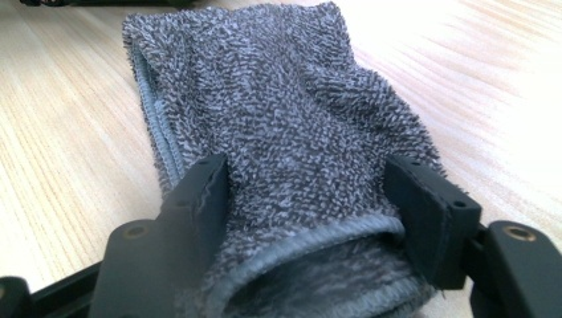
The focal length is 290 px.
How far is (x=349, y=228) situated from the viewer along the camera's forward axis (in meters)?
0.076

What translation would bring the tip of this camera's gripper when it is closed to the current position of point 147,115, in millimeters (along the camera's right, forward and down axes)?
(-64, 7, -24)

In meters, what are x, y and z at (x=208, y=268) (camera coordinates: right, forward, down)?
(-0.018, 0.072, 0.027)

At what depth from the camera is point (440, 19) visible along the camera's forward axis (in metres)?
0.176

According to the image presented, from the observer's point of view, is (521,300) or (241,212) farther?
(241,212)

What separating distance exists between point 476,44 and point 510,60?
19 millimetres

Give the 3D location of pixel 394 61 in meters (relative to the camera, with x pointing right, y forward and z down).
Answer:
(0.062, 0.156, -0.053)

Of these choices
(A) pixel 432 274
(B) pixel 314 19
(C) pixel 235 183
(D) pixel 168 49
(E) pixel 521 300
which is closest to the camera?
(E) pixel 521 300

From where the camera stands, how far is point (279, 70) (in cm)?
12.5

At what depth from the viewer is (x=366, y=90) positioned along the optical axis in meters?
0.110

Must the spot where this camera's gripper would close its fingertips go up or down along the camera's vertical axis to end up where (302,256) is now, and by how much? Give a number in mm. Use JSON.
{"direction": "down", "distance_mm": 20}

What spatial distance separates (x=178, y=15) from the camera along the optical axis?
0.449 feet

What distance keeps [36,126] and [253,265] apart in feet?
0.436

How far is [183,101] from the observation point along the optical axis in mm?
111

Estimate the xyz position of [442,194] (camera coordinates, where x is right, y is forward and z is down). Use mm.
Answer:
(39, 69, 9)

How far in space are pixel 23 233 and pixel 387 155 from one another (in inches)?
5.33

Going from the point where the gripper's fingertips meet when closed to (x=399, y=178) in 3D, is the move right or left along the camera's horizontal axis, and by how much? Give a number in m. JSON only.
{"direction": "right", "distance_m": 0.026}

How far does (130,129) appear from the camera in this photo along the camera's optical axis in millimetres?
133

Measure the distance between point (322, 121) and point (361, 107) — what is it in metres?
0.016

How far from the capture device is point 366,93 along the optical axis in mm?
109

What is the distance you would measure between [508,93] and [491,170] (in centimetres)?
5.1

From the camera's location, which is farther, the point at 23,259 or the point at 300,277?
the point at 23,259

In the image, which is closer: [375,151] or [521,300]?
[521,300]

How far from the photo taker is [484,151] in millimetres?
125

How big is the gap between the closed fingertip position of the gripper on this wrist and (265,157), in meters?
0.023

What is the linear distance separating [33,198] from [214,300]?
0.318ft

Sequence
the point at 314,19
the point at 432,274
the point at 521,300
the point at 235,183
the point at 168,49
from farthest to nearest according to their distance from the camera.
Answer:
the point at 314,19 > the point at 168,49 > the point at 235,183 > the point at 432,274 > the point at 521,300
